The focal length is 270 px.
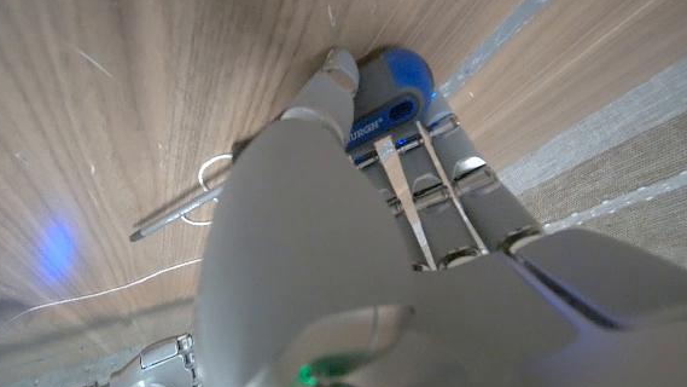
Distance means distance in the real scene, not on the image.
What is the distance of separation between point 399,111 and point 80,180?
0.161 m

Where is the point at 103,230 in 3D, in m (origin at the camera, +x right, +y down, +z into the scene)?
(-0.160, 0.023, 0.169)

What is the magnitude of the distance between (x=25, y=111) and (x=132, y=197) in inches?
2.57

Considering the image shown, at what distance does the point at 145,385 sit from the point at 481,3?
52.4 centimetres

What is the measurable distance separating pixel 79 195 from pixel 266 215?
0.501ft

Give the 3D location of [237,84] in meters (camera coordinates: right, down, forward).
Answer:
(-0.047, -0.044, 0.118)

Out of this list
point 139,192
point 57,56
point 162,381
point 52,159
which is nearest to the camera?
point 57,56

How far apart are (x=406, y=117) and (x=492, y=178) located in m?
0.043

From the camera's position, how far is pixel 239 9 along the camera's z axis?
0.094 m

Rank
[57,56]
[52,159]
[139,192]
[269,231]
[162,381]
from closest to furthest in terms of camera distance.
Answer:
[269,231]
[57,56]
[52,159]
[139,192]
[162,381]

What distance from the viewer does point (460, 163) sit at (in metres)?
0.103

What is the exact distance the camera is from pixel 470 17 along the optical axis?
13.3cm

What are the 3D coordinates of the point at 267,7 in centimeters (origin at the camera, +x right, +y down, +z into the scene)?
(-2.8, -6.1, 9.7)

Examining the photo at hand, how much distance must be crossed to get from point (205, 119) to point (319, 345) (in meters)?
0.118

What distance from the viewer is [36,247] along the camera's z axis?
0.524ft

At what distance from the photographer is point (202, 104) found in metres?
0.119

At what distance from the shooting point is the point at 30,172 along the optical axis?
0.116m

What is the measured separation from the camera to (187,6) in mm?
88

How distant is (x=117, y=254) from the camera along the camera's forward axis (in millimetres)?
200

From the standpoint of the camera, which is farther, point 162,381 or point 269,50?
point 162,381

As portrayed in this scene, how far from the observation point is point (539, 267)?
0.061m

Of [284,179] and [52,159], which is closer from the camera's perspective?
[284,179]
